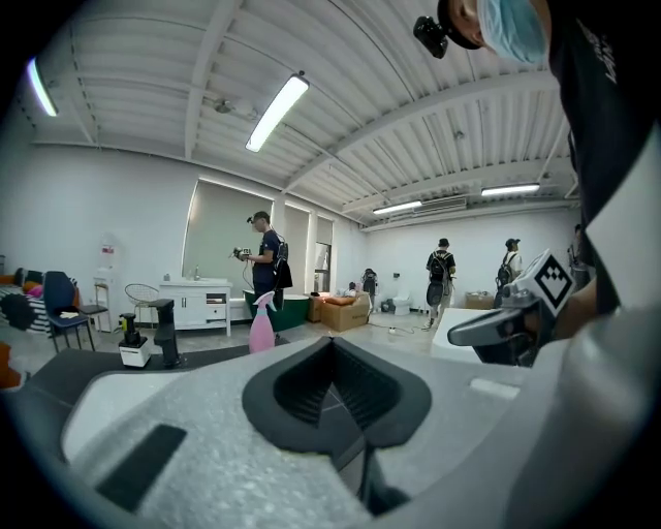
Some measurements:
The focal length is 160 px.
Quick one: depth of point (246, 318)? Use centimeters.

256.2 centimeters.

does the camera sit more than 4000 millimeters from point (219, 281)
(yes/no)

No.

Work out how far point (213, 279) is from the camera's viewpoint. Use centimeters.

225.8 centimeters.

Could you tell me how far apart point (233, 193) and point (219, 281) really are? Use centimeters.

169.2 centimeters.

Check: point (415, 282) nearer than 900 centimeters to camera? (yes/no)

Yes.

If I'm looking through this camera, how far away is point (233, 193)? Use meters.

2.612 meters.

